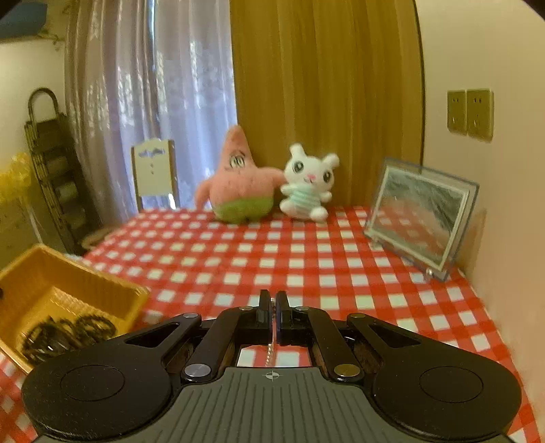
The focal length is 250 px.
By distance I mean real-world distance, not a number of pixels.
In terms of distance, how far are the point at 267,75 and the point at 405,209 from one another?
0.464 m

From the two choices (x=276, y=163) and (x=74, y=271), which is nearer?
(x=74, y=271)

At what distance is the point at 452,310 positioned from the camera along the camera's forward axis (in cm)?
30.9

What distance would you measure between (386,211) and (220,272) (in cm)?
34.5

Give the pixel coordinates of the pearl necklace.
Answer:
(270, 354)

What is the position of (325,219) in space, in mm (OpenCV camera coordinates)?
(133, -38, 628)

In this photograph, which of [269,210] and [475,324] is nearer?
[475,324]

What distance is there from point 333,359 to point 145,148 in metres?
1.810

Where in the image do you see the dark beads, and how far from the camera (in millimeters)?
(64, 335), 257 millimeters

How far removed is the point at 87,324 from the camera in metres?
0.298

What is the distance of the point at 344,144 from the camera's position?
61.9 cm

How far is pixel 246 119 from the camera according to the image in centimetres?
62.3

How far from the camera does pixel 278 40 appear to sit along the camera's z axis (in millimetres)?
511

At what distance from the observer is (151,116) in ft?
4.754

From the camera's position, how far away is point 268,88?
0.578 meters

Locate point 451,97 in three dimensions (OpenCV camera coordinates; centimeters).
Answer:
(37.8, -28.9, 37.9)

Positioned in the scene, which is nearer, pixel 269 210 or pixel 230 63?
pixel 269 210

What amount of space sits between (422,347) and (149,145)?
180.6 centimetres

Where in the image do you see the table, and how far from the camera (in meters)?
(306, 252), 0.506 meters

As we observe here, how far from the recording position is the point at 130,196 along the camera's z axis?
1.754 m

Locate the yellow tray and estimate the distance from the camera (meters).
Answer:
[112,290], 0.332 meters
